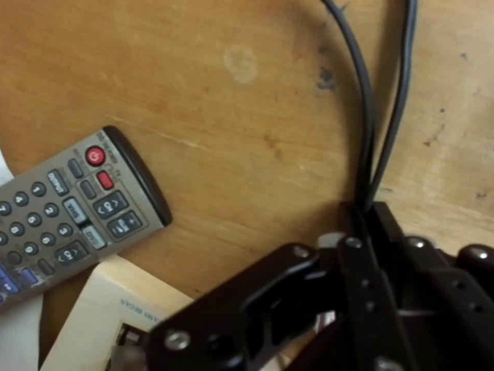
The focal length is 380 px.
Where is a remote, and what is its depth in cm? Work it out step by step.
Pixel: (54, 222)
Opposite edges: (15, 177), (69, 277)
Size in the image = √((69 − 15)² + (277 − 177)²) = 114 px
Physical size ≈ 5.0 cm
Distance = focal length × physical size ÷ size in the image = 380 × 5.0 ÷ 114 = 16.7 cm
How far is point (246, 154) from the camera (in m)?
0.17
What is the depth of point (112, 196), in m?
0.17
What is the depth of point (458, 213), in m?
0.17
